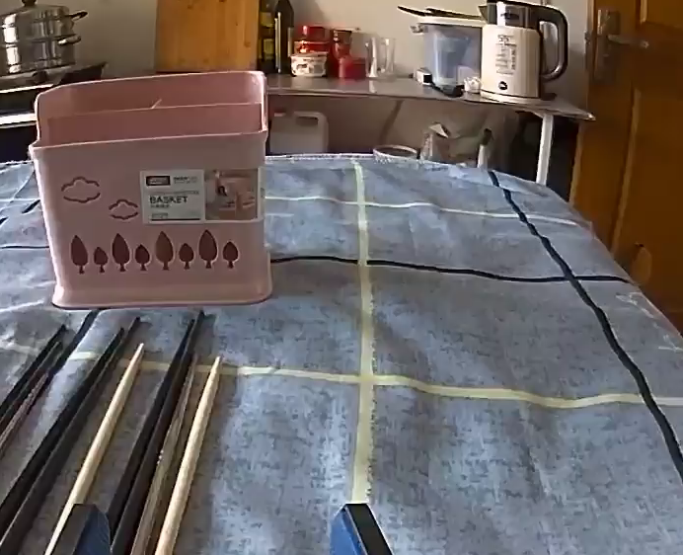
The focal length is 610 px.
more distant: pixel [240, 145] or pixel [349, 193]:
Pixel [349, 193].
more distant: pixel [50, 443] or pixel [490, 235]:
Pixel [490, 235].
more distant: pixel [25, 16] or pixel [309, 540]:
Pixel [25, 16].
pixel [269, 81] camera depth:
1501 mm.
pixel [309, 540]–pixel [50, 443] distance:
128 mm.
